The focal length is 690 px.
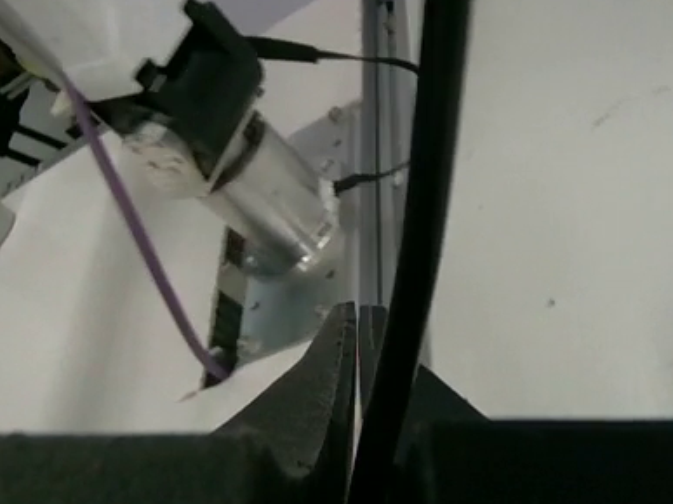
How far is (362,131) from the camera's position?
1.558ft

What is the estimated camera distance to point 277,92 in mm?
586

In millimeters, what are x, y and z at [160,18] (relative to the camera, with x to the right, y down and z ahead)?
(-86, -115, 333)

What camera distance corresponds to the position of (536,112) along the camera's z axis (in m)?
0.397

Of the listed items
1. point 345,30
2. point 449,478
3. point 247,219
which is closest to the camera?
point 449,478

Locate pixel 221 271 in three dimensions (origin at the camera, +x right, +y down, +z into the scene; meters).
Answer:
(-0.081, 0.014, 0.491)

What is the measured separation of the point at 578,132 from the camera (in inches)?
14.49

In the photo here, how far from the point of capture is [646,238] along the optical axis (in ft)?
1.008

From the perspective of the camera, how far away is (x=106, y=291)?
0.584 metres

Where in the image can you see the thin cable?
[439, 54]

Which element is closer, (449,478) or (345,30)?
(449,478)

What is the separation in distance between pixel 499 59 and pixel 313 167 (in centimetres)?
14.6

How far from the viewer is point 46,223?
2.468 feet

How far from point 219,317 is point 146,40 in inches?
7.69

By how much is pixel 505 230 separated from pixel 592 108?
87 millimetres

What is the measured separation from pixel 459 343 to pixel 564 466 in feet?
1.025

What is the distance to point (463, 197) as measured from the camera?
0.395 m

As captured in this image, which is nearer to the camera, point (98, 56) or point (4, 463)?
point (4, 463)
